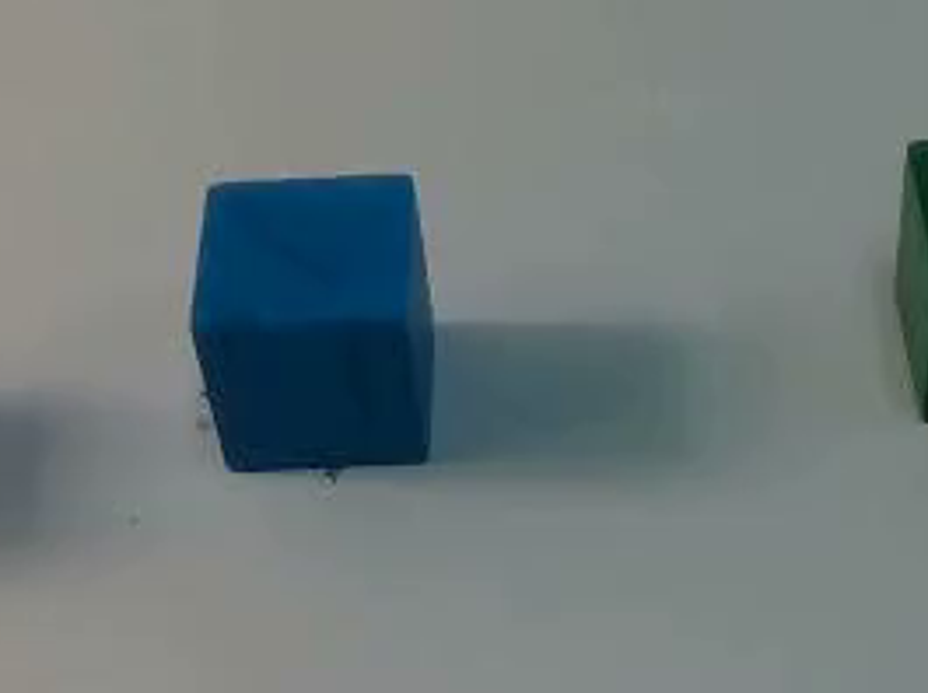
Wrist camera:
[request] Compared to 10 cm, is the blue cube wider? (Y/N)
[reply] N
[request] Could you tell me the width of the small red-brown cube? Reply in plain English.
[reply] I don't see the small red-brown cube anywhere in the frame.
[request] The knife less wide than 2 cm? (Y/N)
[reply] I'd need a view that shows the knife, and this one doesn't.
